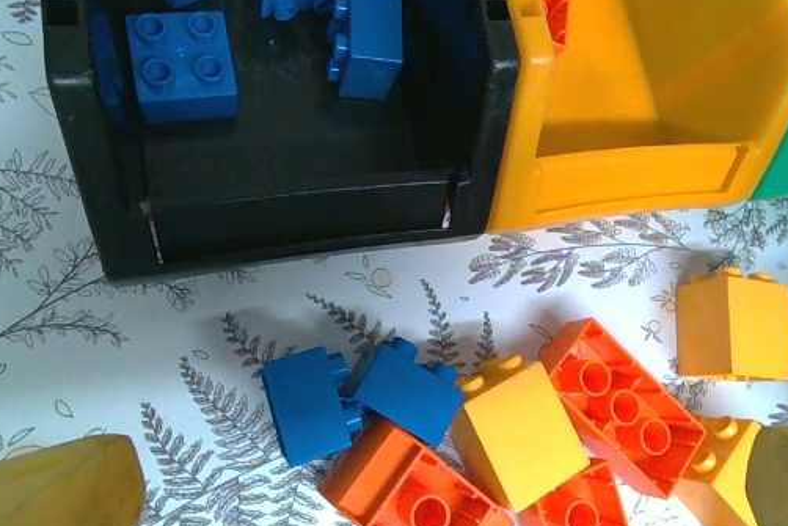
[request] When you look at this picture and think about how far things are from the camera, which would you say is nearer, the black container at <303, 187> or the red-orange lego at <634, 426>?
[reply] The black container.
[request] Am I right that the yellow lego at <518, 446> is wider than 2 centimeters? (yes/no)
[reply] Yes.
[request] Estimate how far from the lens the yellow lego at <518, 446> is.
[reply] About 19.8 centimeters.
